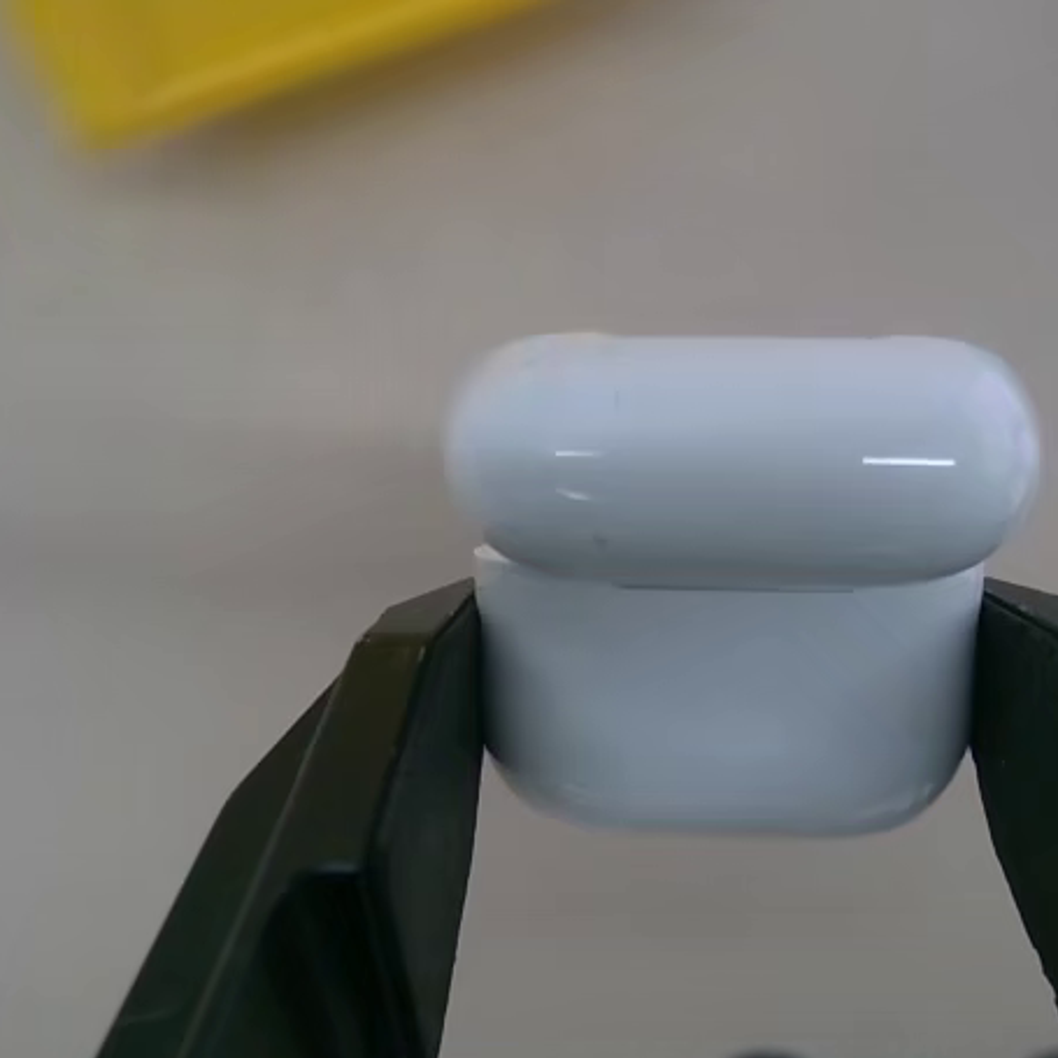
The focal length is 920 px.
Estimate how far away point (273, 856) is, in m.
0.062
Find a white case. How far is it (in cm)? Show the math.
Position in the image: (735, 608)
Endpoints: (474, 583), (981, 586)
Size in the image = sqrt((981 - 474)^2 + (586 - 583)^2) = 507 px
Actual size ≈ 4.8 cm
Distance from the camera = focal length * actual size / size in the image = 920 * 4.8 / 507 = 8.7 cm
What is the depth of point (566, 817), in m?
0.093
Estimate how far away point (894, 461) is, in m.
0.073
